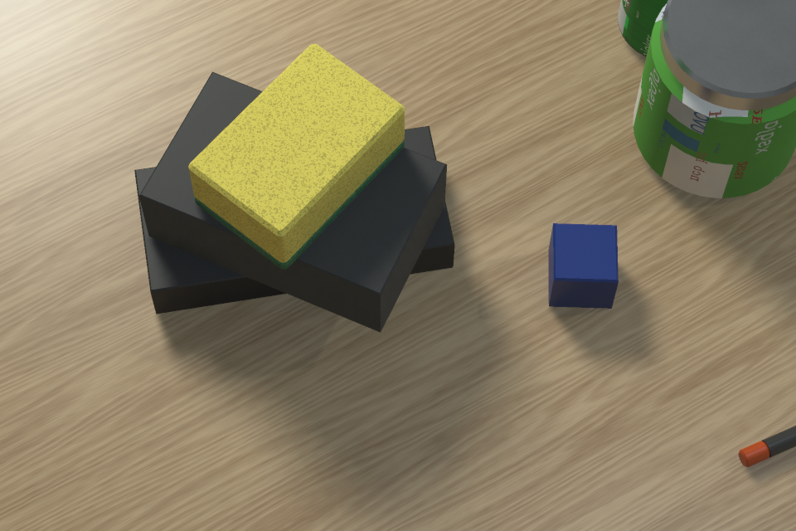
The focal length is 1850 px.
How far into the scene is the spot at (268, 431), counting from the camera, in millimeters? Return JSON.
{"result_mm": 928}
Estimate the distance between the camera and the sponge at (298, 155). Report lengths in millimeters. Return JSON.
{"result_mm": 875}
Quick one: depth of the spot at (284, 62), in millimeters? Return JSON.
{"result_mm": 1027}
